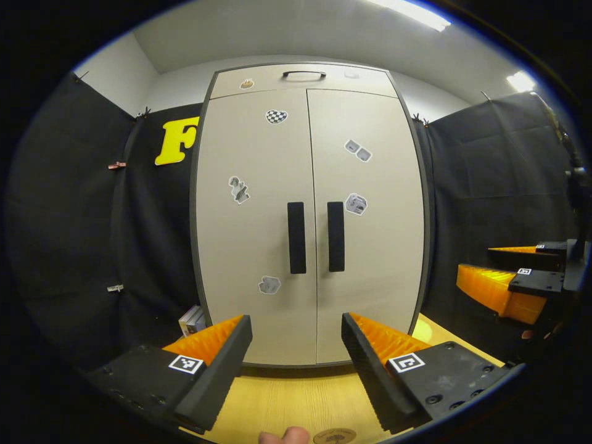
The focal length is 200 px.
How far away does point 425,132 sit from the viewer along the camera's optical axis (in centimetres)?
106.7

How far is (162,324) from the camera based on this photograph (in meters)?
0.787

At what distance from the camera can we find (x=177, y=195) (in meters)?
0.871

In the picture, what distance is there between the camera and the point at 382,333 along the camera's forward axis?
104mm

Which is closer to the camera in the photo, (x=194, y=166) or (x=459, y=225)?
(x=194, y=166)

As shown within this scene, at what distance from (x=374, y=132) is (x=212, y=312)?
0.591 metres

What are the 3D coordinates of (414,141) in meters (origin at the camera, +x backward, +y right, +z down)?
(-0.383, 0.288, -0.225)

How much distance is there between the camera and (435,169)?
105.0cm

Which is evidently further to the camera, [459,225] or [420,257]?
[459,225]

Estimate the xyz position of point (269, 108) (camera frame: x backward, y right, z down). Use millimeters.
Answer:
(-372, -60, -288)

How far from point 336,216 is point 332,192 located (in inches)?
2.74

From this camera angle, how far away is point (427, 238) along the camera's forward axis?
393 mm

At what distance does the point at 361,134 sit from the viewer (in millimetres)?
387

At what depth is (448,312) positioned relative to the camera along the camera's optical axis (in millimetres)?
869

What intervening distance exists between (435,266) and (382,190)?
3.219 ft

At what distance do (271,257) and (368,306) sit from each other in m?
0.252
